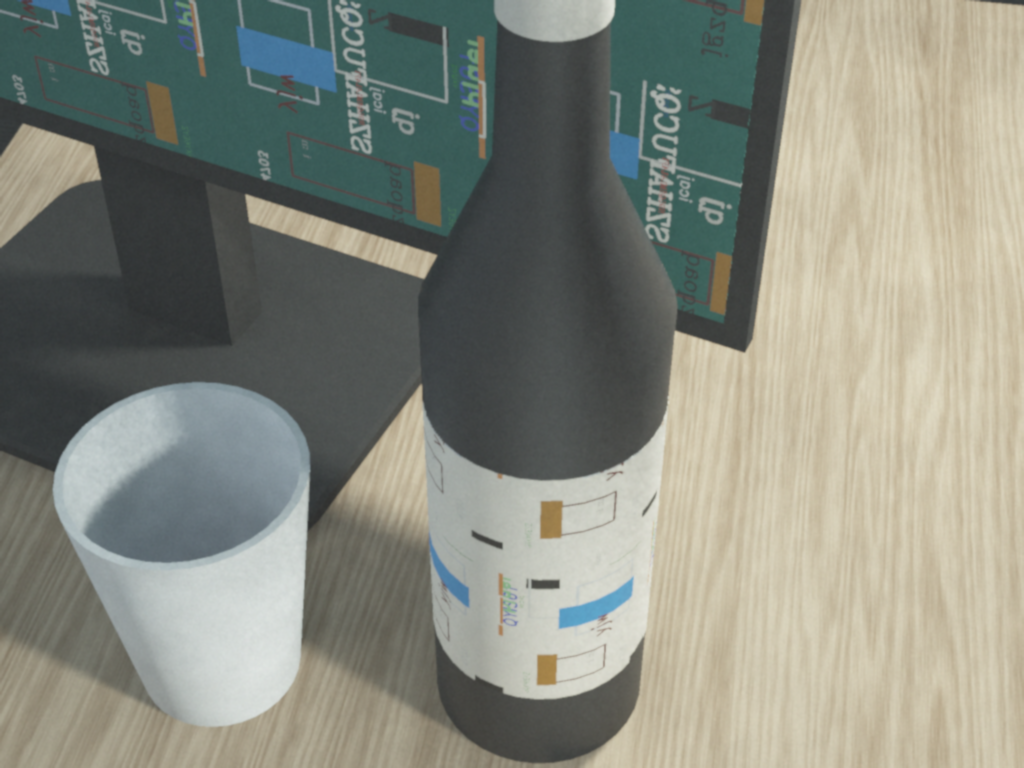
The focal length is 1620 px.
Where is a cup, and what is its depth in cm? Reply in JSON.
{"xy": [191, 506], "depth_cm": 59.5}
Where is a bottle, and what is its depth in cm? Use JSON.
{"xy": [545, 407], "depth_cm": 45.2}
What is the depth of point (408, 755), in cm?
58.0
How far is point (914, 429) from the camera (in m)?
0.696
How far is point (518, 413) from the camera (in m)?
0.455
